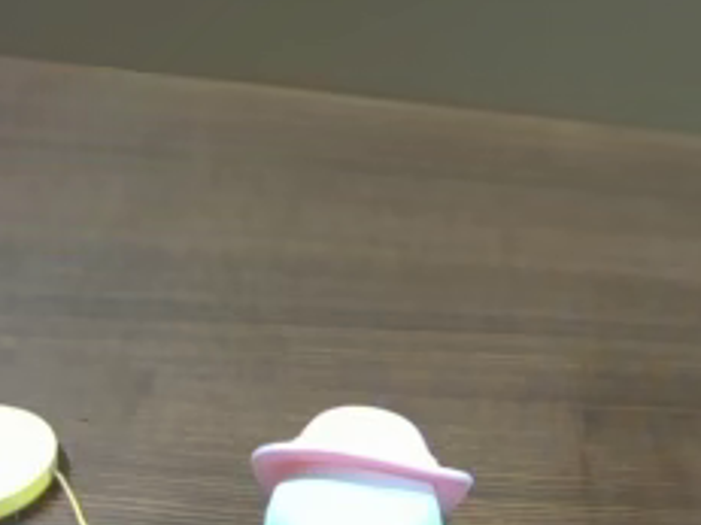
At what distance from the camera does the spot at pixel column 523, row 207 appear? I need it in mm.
514 mm
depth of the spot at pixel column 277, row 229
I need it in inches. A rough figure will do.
19 in
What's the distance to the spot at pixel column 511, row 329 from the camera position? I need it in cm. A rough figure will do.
42 cm
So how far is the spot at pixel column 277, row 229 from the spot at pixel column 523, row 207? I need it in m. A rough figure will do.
0.13 m
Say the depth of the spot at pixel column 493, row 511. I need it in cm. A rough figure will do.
33 cm
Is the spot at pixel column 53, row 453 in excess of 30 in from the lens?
no
